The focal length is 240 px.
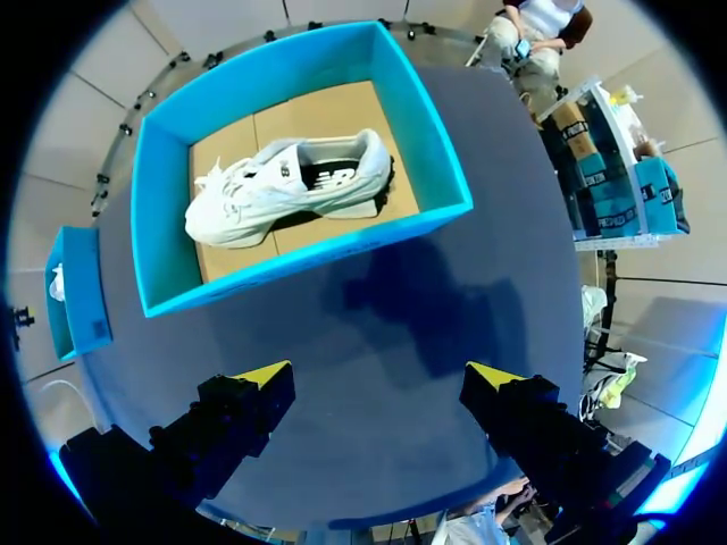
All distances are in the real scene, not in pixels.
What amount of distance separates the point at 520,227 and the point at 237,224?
0.420m

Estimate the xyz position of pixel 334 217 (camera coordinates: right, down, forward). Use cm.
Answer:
(-6.0, -8.2, 30.7)

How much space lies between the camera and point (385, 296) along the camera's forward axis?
0.335 meters

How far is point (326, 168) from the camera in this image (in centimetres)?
27.2

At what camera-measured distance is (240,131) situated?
29.5 centimetres

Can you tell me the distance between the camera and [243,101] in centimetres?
25.4

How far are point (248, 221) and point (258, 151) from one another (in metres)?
0.155

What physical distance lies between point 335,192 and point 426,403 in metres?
0.337

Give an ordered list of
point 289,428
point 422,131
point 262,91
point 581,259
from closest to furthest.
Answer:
point 422,131 → point 262,91 → point 289,428 → point 581,259

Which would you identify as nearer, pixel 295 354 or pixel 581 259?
pixel 295 354

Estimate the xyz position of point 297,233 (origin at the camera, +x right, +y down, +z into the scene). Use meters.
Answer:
(-0.116, -0.065, 0.317)

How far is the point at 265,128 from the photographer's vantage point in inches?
11.84

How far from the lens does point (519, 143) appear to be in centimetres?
34.4

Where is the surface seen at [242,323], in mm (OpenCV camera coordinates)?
(-210, 67, 319)

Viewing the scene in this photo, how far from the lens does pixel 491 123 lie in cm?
33.8

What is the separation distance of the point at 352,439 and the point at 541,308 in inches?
15.95

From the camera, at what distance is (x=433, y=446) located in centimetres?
35.5

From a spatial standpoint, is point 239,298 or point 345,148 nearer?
point 345,148

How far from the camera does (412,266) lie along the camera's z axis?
33.6 centimetres

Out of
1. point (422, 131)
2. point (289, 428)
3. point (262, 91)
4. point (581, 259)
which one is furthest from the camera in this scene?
point (581, 259)

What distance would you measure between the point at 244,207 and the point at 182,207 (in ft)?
0.607

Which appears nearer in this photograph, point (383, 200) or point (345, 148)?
point (345, 148)

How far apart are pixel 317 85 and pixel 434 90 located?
20.7 cm
